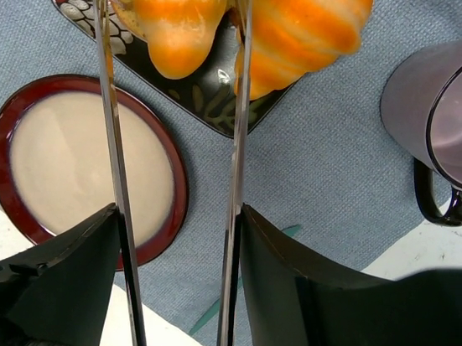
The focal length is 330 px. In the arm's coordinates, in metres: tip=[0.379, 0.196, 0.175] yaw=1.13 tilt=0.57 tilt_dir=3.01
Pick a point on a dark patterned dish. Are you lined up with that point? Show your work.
Dark patterned dish: at (202, 87)
Going straight down, the gripper lands at: (220, 136)
Error right in the picture ≈ -0.016 m
Error up in the picture ≈ 0.042 m
Picture right, in the arm's axes = (cos(yaw), sin(yaw)) = (cos(1.13), sin(1.13)) = (0.427, 0.904)
Picture up, in the arm's axes = (-sin(yaw), cos(yaw)) = (-0.904, 0.427)
Move = error right × picture right + error up × picture up = -0.016 × (0.427, 0.904) + 0.042 × (-0.904, 0.427) = (-0.045, 0.003) m
New position = tip + move = (0.379, 0.196) + (-0.045, 0.003) = (0.334, 0.199) m
Length of the move = √((-0.045)² + 0.003²) = 0.045 m
Lined up (within 0.02 m)? 0.045 ≥ 0.02, so no
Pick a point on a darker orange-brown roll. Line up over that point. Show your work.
Darker orange-brown roll: at (307, 20)
Going straight down, the gripper lands at: (220, 136)
Error right in the picture ≈ 0.055 m
Error up in the picture ≈ 0.087 m
Picture right, in the arm's axes = (cos(yaw), sin(yaw)) = (cos(1.13), sin(1.13)) = (0.427, 0.904)
Picture up, in the arm's axes = (-sin(yaw), cos(yaw)) = (-0.904, 0.427)
Move = error right × picture right + error up × picture up = 0.055 × (0.427, 0.904) + 0.087 × (-0.904, 0.427) = (-0.055, 0.087) m
New position = tip + move = (0.379, 0.196) + (-0.055, 0.087) = (0.324, 0.283) m
Length of the move = √((-0.055)² + 0.087²) = 0.103 m
Lined up before the move (within 0.02 m)? 0.103 ≥ 0.02, so no
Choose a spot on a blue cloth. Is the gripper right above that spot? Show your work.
Blue cloth: at (319, 162)
Going straight down, the gripper lands at: (220, 136)
Error right in the picture ≈ 0.087 m
Error up in the picture ≈ -0.020 m
Picture right, in the arm's axes = (cos(yaw), sin(yaw)) = (cos(1.13), sin(1.13)) = (0.427, 0.904)
Picture up, in the arm's axes = (-sin(yaw), cos(yaw)) = (-0.904, 0.427)
Move = error right × picture right + error up × picture up = 0.087 × (0.427, 0.904) + (-0.020) × (-0.904, 0.427) = (0.055, 0.070) m
New position = tip + move = (0.379, 0.196) + (0.055, 0.070) = (0.434, 0.266) m
Length of the move = √(0.055² + 0.070²) = 0.089 m
Lined up (within 0.02 m)? 0.089 ≥ 0.02, so no
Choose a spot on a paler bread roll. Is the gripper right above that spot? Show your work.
Paler bread roll: at (178, 12)
Going straight down, the gripper lands at: (220, 136)
Error right in the picture ≈ -0.017 m
Error up in the picture ≈ 0.089 m
Picture right, in the arm's axes = (cos(yaw), sin(yaw)) = (cos(1.13), sin(1.13)) = (0.427, 0.904)
Picture up, in the arm's axes = (-sin(yaw), cos(yaw)) = (-0.904, 0.427)
Move = error right × picture right + error up × picture up = -0.017 × (0.427, 0.904) + 0.089 × (-0.904, 0.427) = (-0.088, 0.023) m
New position = tip + move = (0.379, 0.196) + (-0.088, 0.023) = (0.291, 0.219) m
Length of the move = √((-0.088)² + 0.023²) = 0.091 m
Lined up (within 0.02 m)? 0.091 ≥ 0.02, so no
